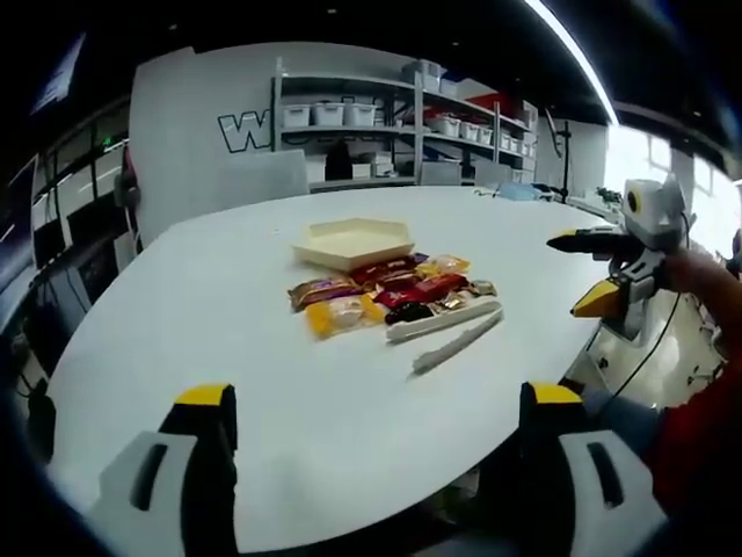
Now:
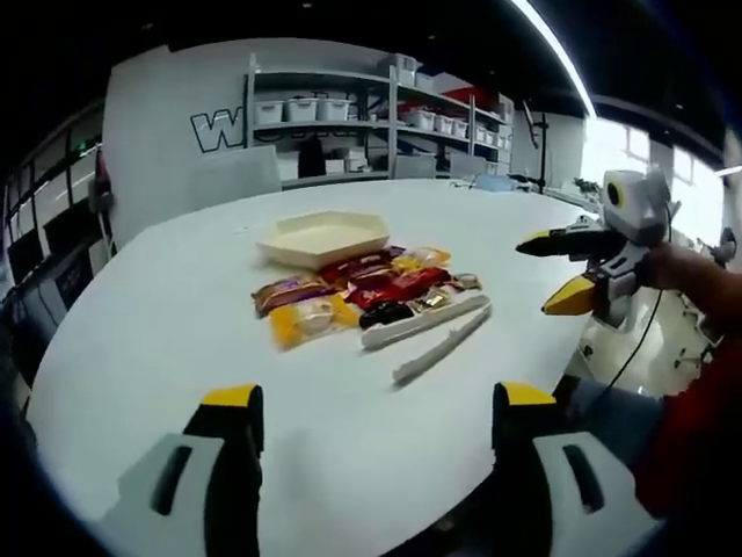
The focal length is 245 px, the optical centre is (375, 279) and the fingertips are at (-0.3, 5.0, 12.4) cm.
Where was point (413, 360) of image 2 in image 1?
[430, 352]
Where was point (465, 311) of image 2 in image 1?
[479, 314]
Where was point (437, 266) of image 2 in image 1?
[457, 273]
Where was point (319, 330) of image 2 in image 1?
[350, 324]
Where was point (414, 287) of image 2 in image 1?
[435, 290]
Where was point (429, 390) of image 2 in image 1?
[445, 383]
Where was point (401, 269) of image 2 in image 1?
[424, 274]
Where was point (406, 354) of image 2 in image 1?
[424, 349]
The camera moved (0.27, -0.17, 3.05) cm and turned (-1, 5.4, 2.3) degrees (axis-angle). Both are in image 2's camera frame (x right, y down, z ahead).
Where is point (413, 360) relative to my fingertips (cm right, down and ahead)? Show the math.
Match in image 1: (430, 352)
Lens distortion: too large to triangulate
Depth by eye ≈ 16.6 cm
Right of the camera ≈ 2.7 cm
Down from the camera ≈ 5.7 cm
Offset = (right, down, depth) - fingertips = (2.7, 5.7, 16.6) - (-0.3, 5.0, 12.4) = (3.0, 0.7, 4.2) cm
Is that point where the fingertips would close? no
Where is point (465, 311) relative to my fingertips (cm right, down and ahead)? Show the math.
Match in image 1: (479, 314)
Lens distortion: too large to triangulate
Depth by eye ≈ 24.1 cm
Right of the camera ≈ 9.3 cm
Down from the camera ≈ 3.3 cm
Offset = (right, down, depth) - fingertips = (9.3, 3.3, 24.1) - (-0.3, 5.0, 12.4) = (9.6, -1.7, 11.7) cm
Is that point where the fingertips would close? no
